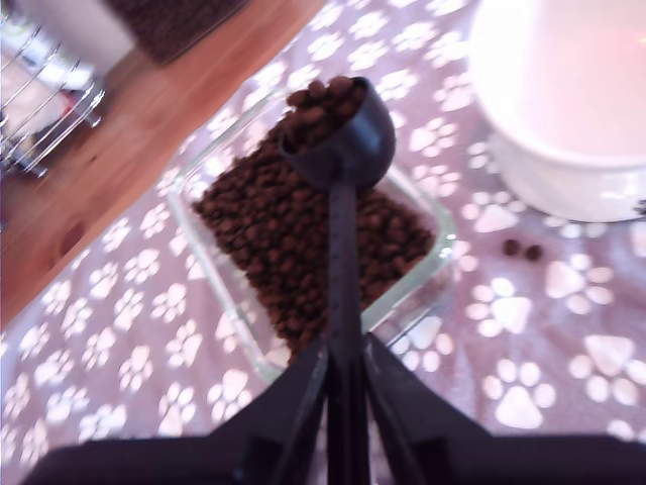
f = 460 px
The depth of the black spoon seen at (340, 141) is 16.8 centimetres.
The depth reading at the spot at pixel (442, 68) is 34.6 centimetres.
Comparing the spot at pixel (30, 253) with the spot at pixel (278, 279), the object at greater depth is the spot at pixel (30, 253).
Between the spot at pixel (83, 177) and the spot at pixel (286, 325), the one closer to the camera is the spot at pixel (286, 325).
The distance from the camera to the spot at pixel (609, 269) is 23.1 centimetres.
